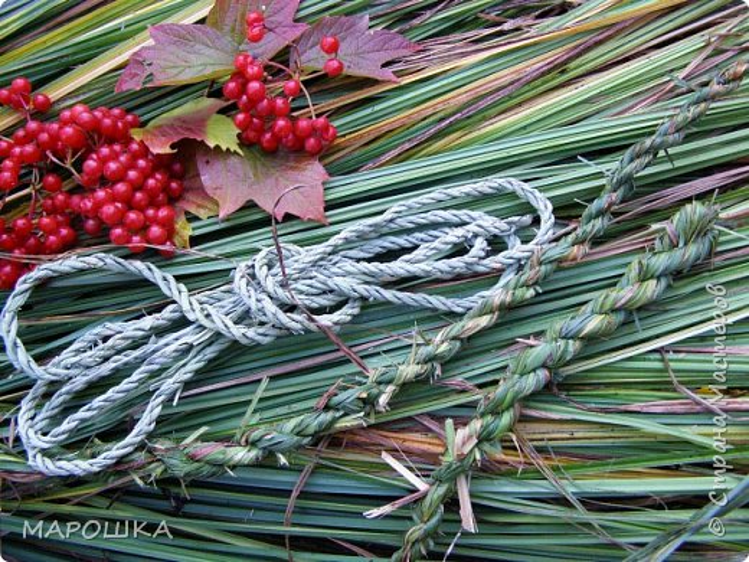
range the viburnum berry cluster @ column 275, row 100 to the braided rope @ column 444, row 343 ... 14.3 cm
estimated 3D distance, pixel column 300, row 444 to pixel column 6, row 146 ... 20.3 cm
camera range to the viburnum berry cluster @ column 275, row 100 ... 53.4 cm
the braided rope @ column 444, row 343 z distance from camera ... 49.0 cm
